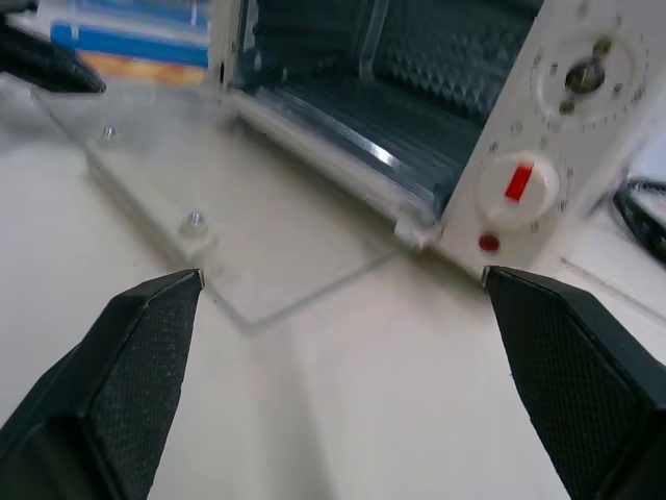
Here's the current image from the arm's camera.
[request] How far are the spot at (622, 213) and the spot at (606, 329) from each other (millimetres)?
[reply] roughly 417 millimetres
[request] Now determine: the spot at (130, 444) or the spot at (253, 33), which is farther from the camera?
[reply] The spot at (253, 33), by depth.
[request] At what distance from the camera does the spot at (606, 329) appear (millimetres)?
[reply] The depth is 66 millimetres.
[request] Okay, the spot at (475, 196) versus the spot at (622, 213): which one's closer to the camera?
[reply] The spot at (475, 196).
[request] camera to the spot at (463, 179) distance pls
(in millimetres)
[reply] I'd say 252 millimetres.
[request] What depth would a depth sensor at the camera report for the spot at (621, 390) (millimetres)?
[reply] Depth: 59 millimetres.
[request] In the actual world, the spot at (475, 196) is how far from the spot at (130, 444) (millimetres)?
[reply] ~227 millimetres
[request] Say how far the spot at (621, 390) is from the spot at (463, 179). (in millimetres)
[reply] It's about 207 millimetres.
